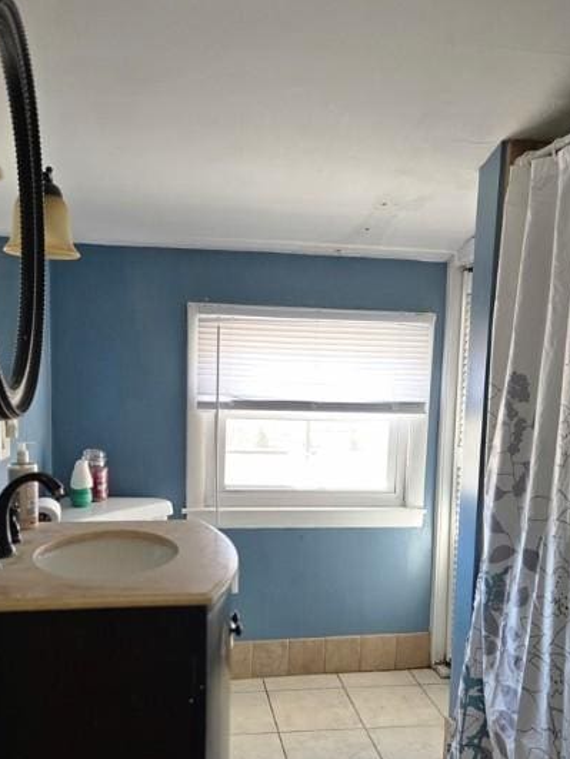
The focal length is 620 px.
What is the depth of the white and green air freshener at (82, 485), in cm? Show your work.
Endpoints: (82, 457), (81, 507)
Actual size ≈ 20.8 cm
Apparent size = sqrt((82 - 81)^2 + (507 - 457)^2) = 50 px
Depth = focal length * actual size / apparent size = 620 * 20.8 / 50 = 257.9 cm
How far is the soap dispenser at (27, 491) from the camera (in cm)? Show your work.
Endpoints: (21, 442), (26, 530)
Actual size ≈ 22.8 cm
Apparent size = sqrt((26 - 21)^2 + (530 - 442)^2) = 88 px
Depth = focal length * actual size / apparent size = 620 * 22.8 / 88 = 160.6 cm
